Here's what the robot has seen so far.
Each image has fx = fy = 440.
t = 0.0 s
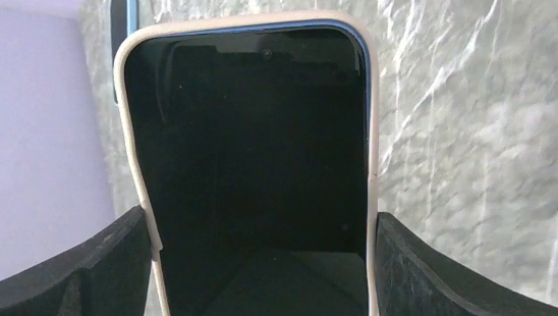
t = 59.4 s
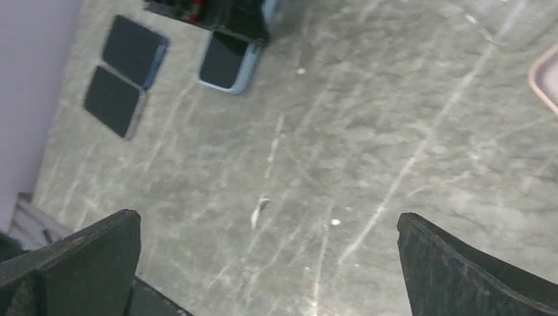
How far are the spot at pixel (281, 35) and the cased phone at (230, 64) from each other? 0.063 meters
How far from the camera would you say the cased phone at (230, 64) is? 0.456 meters
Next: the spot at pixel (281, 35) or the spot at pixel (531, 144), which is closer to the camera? the spot at pixel (531, 144)
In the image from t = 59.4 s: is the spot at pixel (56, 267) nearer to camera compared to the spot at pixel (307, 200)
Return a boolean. true
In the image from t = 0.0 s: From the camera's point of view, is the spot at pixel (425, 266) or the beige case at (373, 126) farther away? the beige case at (373, 126)
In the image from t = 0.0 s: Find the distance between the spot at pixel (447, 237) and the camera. 0.268 meters
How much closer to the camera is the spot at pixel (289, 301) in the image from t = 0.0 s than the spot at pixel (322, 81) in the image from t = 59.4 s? 0.238 meters
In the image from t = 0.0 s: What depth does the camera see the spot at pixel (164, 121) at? 0.132 meters
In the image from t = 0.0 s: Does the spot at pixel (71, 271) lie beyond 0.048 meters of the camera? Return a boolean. true
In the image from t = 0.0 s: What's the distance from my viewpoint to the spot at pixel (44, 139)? 0.736 meters
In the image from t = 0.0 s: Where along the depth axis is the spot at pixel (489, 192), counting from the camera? 0.244 meters
